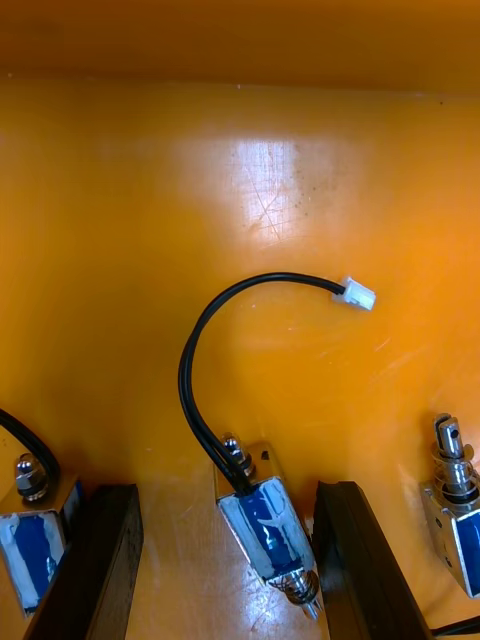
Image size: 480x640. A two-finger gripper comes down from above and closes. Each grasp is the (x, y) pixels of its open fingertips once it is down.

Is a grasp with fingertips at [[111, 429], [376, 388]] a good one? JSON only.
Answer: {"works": false, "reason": "misses"}

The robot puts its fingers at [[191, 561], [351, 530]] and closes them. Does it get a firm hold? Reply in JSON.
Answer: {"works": true}

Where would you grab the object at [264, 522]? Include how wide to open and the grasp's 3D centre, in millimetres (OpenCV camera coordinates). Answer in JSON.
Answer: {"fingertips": [[191, 535], [331, 475]], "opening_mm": 39, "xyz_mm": [8, 50, 100]}

